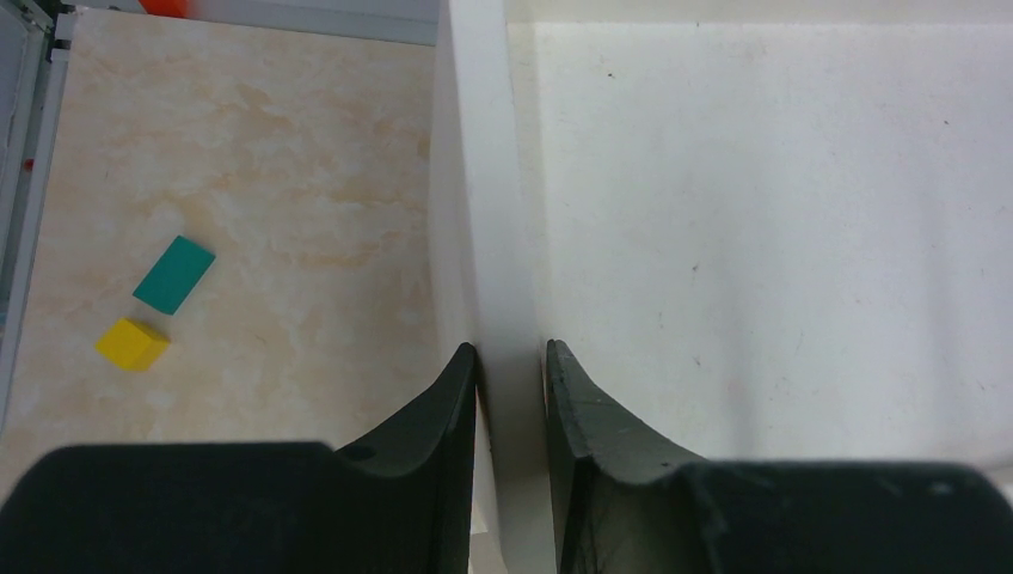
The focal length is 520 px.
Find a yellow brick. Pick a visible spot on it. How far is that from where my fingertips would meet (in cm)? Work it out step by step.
Where the fingertips would meet: at (515, 354), depth ≈ 14.9 cm
Yellow brick: at (132, 343), depth ≈ 32.7 cm
Forward = object depth - fingertip depth = 32.7 - 14.9 = 17.8 cm
Right of the fingertips ≈ -24.6 cm
Down from the fingertips ≈ 1.7 cm
Distance = sqrt(forward^2 + right^2 + down^2) = sqrt(17.8^2 + (-24.6)^2 + 1.7^2) = 30.4 cm
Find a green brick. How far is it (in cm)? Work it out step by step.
Position in the image: (173, 275)
Edges: (152, 305), (196, 245)
Apparent size = sqrt((196 - 152)^2 + (305 - 245)^2) = 74 px
Actual size ≈ 4.9 cm
Distance from the camera = focal length * actual size / apparent size = 520 * 4.9 / 74 = 34.4 cm
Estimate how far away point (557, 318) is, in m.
0.16
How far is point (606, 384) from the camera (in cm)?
16.3
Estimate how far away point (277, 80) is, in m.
0.40
